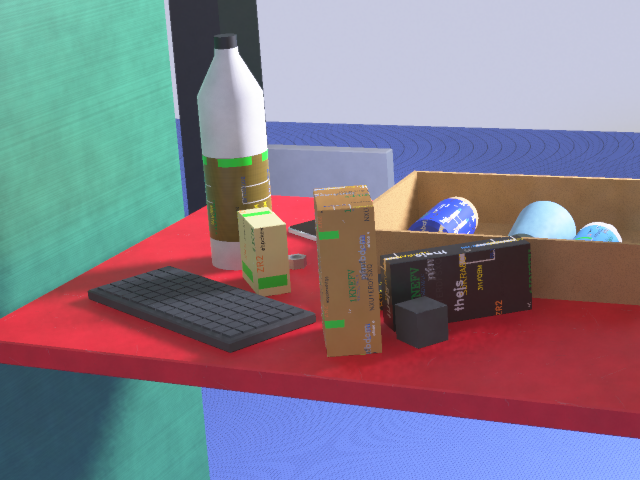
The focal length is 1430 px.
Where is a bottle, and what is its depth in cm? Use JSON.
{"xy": [232, 149], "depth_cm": 188.6}
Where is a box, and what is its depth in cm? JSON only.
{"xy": [264, 251], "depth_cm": 180.3}
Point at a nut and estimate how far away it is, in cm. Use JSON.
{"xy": [297, 261], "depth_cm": 191.8}
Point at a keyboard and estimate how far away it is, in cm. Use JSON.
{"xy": [202, 308], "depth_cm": 174.2}
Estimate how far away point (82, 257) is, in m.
2.13
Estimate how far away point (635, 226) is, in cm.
197.7
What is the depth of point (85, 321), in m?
1.77
